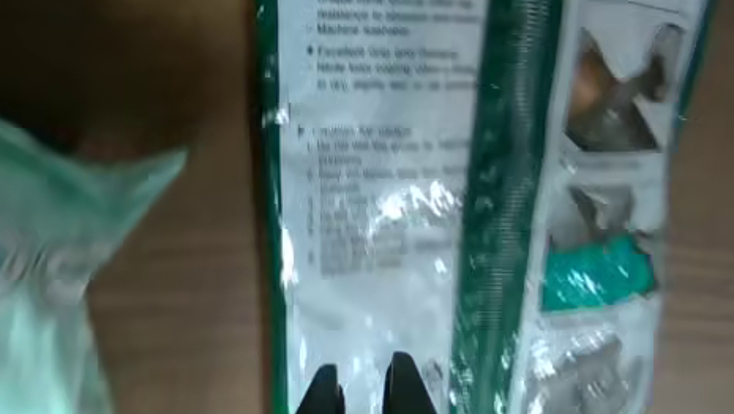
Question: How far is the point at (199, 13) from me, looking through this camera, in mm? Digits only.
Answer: 116

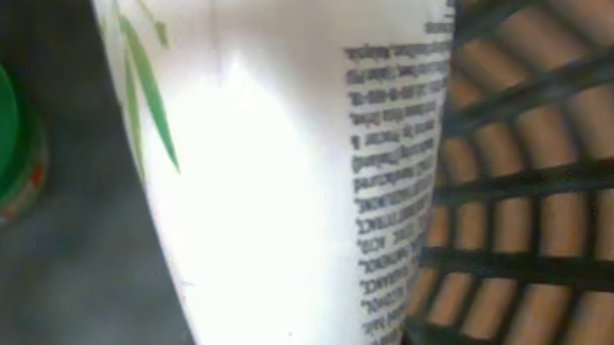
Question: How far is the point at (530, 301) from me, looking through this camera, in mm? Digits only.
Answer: 187

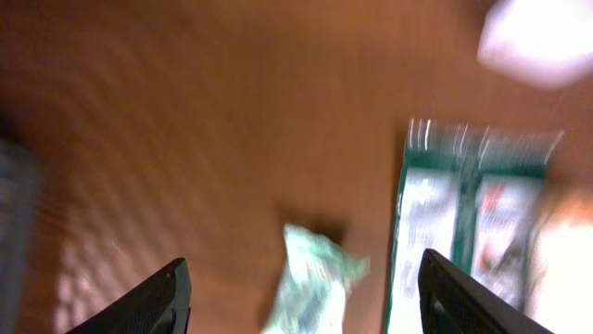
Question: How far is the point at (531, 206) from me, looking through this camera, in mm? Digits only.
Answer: 267

